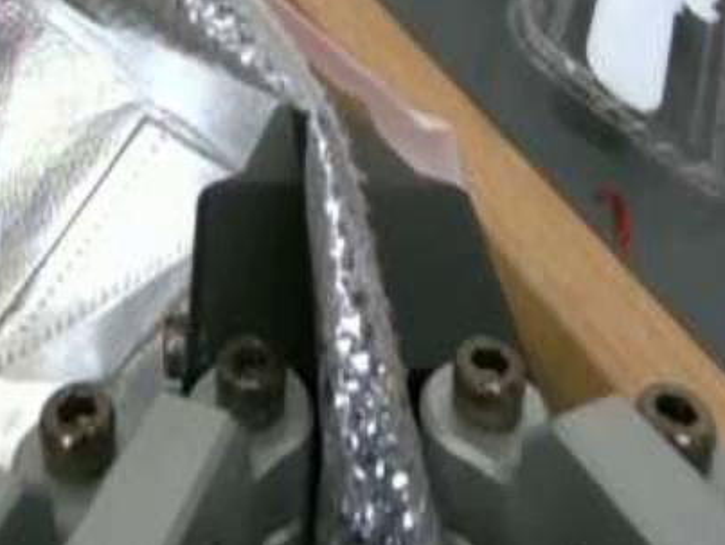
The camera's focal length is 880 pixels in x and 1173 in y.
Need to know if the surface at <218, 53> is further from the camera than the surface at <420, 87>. No
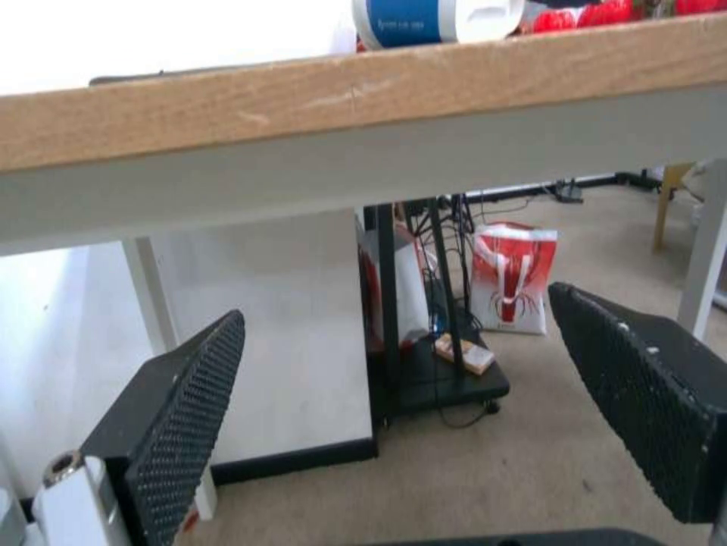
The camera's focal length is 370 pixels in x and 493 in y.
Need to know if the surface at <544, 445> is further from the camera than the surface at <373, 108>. Yes
